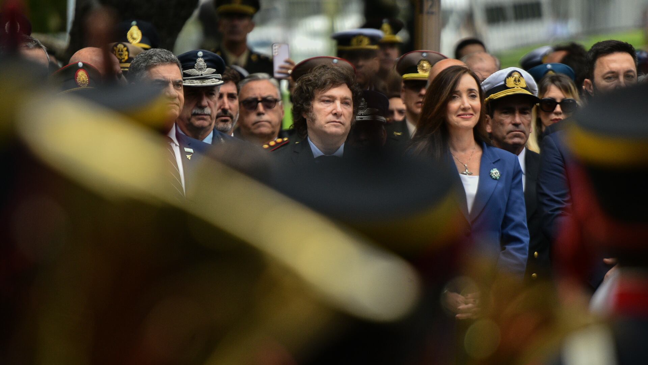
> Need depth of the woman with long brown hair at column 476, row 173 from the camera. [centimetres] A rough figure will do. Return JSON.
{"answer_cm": 422}
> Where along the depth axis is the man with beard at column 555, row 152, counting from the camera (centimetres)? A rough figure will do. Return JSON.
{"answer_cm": 430}
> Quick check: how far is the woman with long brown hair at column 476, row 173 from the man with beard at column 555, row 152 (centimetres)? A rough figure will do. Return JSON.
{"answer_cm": 30}
